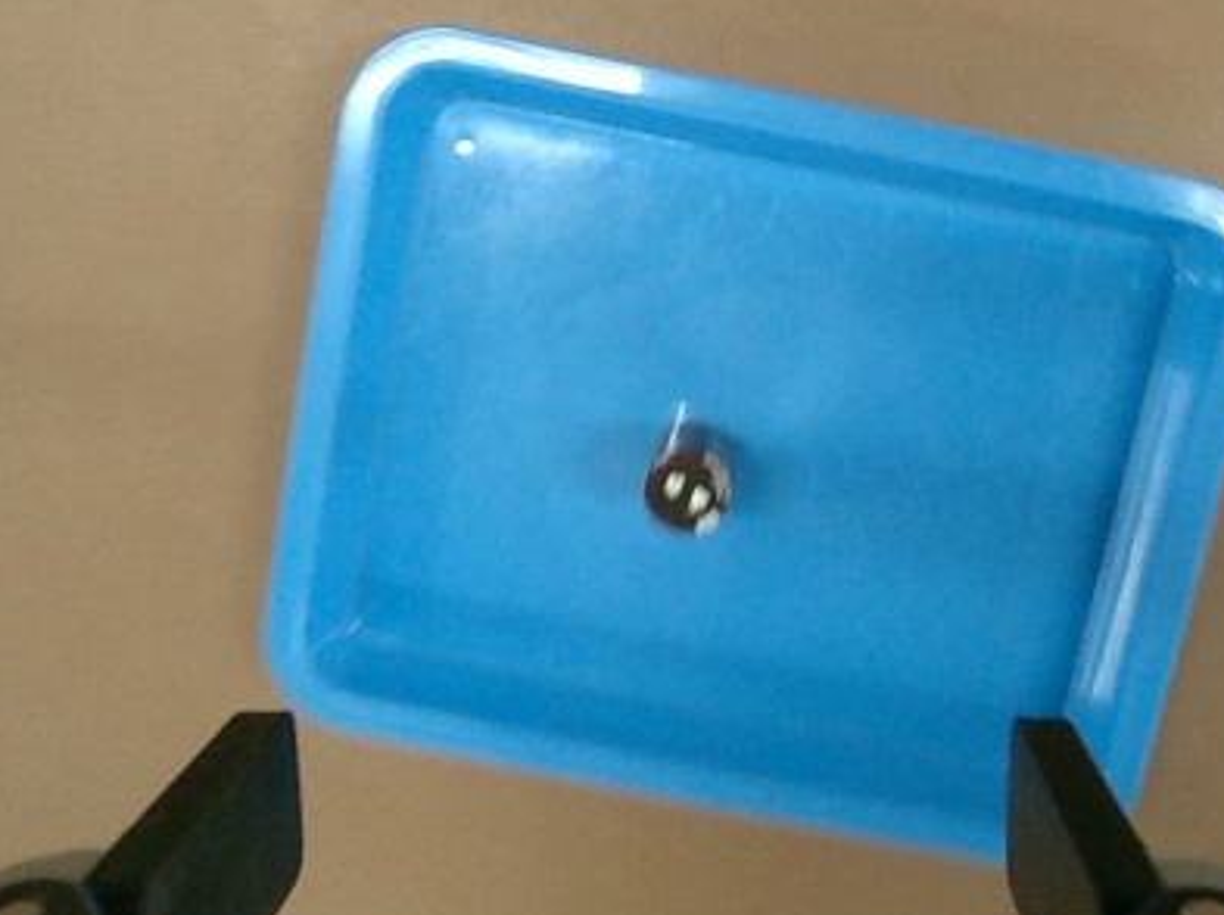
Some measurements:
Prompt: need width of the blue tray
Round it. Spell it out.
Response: Thirty-three centimetres.

